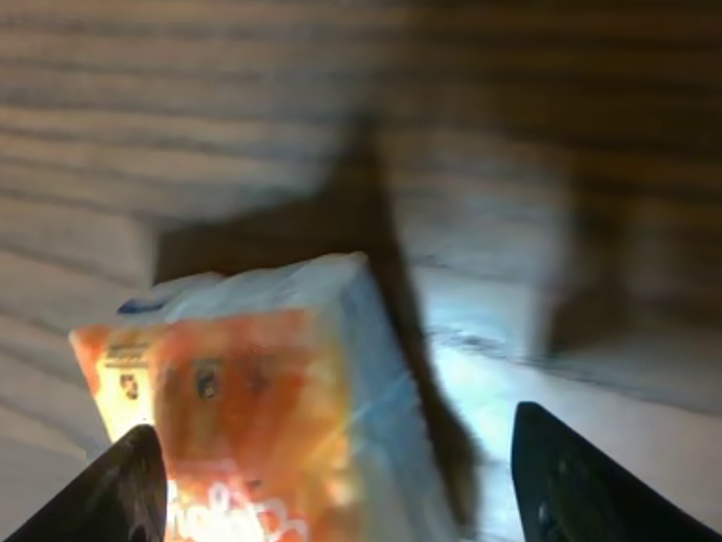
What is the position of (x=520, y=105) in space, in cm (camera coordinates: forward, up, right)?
(9.3, 2.5, 2.4)

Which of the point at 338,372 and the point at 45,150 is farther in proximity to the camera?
the point at 45,150

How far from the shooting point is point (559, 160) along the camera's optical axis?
0.094 m

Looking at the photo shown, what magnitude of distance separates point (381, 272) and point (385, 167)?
0.019 metres

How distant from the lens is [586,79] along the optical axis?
8.9 cm

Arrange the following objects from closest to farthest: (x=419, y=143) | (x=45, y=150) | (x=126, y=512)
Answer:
(x=126, y=512) → (x=419, y=143) → (x=45, y=150)

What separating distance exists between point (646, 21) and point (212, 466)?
90mm

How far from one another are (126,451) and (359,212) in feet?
0.174

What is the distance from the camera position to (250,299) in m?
0.096

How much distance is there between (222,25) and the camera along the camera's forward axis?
0.327ft

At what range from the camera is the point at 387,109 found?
98 mm

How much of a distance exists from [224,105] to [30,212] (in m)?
0.055

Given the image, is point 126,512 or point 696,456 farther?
point 696,456

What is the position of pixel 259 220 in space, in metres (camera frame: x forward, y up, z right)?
(0.112, 0.009, -0.019)

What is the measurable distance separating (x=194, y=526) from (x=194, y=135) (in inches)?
2.65

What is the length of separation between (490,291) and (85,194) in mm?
82

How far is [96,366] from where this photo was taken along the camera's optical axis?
10.2cm

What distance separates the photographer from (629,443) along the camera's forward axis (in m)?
0.110

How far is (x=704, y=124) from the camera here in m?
0.087

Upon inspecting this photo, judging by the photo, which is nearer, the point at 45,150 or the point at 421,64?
the point at 421,64

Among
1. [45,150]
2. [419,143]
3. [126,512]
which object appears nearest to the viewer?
[126,512]

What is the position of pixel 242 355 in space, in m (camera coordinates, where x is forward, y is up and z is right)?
(0.091, -0.013, -0.018)

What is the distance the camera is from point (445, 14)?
90mm
